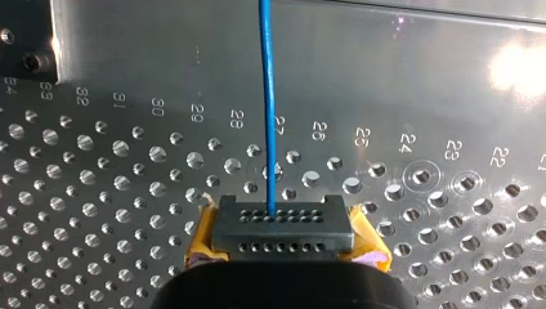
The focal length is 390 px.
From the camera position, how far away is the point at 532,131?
166 millimetres

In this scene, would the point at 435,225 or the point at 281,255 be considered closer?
the point at 281,255

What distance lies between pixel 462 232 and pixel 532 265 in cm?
3.7

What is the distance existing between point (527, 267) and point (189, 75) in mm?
186

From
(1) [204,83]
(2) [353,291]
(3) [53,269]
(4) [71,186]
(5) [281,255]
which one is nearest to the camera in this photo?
(2) [353,291]

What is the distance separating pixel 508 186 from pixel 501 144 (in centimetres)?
2.0

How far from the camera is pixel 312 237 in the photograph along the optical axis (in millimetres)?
107

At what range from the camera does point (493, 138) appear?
17.0 centimetres

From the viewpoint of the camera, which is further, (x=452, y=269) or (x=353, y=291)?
(x=452, y=269)

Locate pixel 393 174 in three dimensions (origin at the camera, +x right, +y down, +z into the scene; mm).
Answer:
(56, 4, 183)

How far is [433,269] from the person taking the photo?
19.6cm

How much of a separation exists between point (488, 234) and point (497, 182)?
27 millimetres

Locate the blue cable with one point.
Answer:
(267, 97)

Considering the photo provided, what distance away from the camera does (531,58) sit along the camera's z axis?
0.157 meters

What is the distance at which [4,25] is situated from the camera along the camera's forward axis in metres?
0.184

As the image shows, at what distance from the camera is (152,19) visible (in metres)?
0.176

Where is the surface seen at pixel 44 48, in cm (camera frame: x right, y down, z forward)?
(-10.9, -5.6, 18.4)

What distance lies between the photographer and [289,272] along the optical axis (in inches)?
3.05
